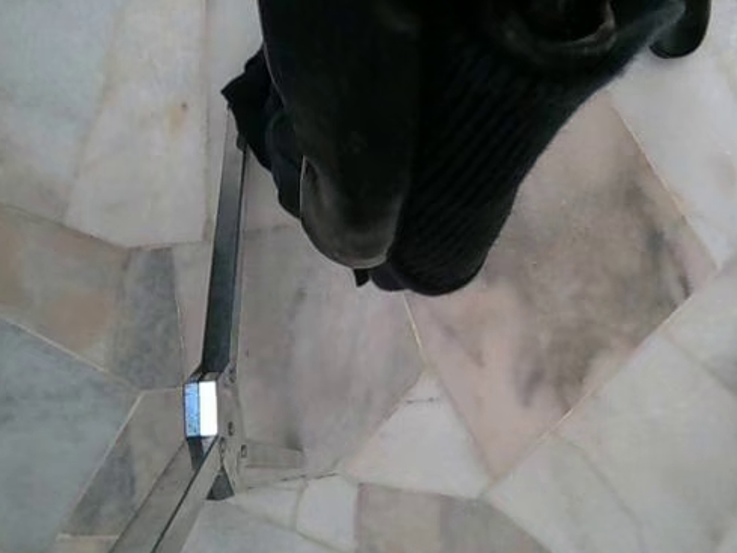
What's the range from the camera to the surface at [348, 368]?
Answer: 26.2 inches
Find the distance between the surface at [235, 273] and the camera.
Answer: 16.8 inches
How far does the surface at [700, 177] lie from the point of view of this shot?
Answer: 24.8 inches
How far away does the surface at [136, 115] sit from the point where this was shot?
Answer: 23.9 inches
